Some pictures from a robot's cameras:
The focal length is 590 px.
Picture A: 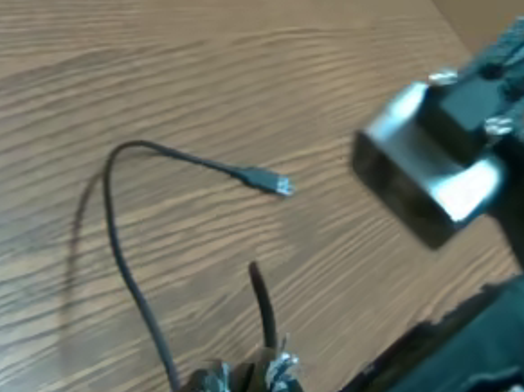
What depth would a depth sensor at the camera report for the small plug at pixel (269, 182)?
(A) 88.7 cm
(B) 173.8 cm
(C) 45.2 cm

(C) 45.2 cm

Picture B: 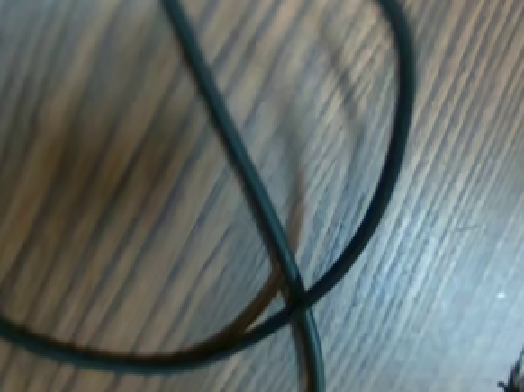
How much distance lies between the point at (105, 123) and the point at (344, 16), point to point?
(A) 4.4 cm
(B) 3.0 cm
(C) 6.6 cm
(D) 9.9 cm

(C) 6.6 cm

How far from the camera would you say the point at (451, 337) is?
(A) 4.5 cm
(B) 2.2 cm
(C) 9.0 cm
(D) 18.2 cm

(D) 18.2 cm

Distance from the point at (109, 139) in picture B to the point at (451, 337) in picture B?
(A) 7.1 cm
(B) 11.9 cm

(B) 11.9 cm

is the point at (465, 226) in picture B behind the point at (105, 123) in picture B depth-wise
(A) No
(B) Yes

(B) Yes

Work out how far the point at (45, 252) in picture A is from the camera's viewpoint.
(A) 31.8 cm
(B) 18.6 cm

(A) 31.8 cm

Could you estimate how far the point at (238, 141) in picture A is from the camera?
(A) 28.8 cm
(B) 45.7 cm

(B) 45.7 cm

